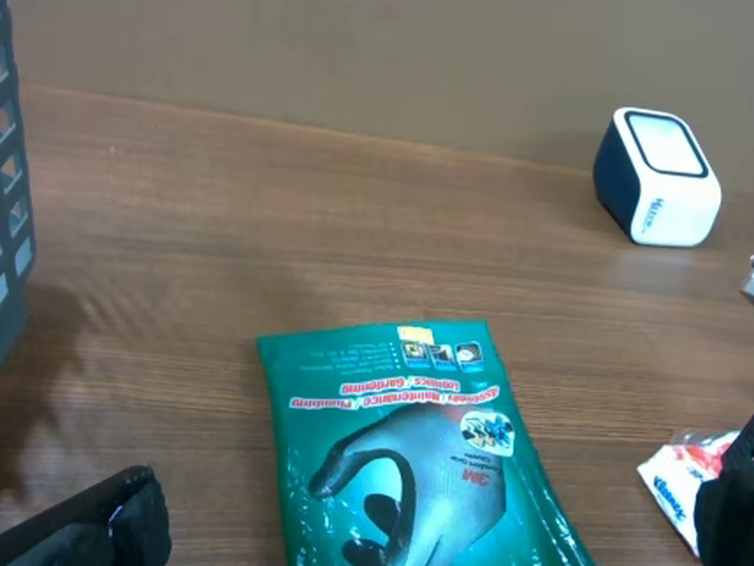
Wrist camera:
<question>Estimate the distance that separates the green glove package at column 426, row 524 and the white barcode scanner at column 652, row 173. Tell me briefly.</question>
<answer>roughly 0.389 meters</answer>
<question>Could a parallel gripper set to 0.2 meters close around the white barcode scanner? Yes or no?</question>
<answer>Yes</answer>
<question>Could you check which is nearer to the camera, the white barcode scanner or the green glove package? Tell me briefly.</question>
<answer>The green glove package.</answer>
